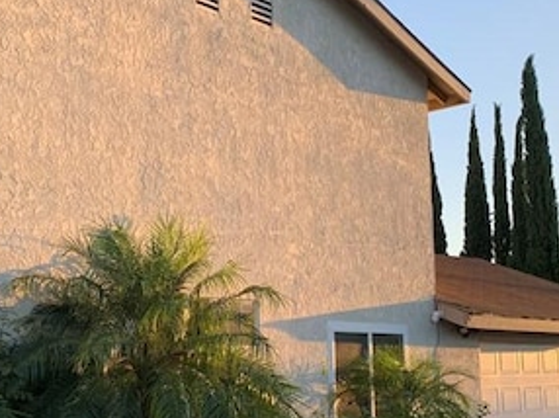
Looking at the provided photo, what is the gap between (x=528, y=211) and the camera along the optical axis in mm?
35395

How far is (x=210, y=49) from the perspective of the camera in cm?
1073

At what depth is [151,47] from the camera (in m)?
10.1

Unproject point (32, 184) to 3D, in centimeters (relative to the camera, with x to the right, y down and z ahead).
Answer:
(-238, -24, 871)

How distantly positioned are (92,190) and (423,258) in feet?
18.6

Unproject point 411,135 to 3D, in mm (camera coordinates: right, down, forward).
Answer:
(1909, -1065, 13550)

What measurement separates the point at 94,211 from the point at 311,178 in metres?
3.42

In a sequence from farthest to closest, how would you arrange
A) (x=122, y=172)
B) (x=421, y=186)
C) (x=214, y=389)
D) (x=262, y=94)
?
(x=421, y=186), (x=262, y=94), (x=122, y=172), (x=214, y=389)

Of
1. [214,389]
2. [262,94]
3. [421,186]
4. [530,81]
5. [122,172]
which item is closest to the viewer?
[214,389]

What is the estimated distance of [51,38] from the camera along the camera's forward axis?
9141 millimetres

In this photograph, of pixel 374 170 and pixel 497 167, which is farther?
pixel 497 167

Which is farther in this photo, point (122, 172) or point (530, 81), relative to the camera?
point (530, 81)

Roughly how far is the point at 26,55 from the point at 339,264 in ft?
16.1

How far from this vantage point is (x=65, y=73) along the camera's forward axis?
920cm

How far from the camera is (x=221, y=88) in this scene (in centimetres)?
1077

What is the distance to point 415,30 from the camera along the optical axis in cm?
1354

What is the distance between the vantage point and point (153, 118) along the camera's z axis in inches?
393

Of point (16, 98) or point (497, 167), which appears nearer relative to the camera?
point (16, 98)

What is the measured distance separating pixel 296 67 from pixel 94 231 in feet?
13.1

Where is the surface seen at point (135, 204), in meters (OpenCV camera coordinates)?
(-1.52, -0.05, 9.63)

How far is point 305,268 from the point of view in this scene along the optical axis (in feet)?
37.3

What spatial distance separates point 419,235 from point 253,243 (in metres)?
3.39

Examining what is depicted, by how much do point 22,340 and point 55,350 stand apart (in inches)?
23.3
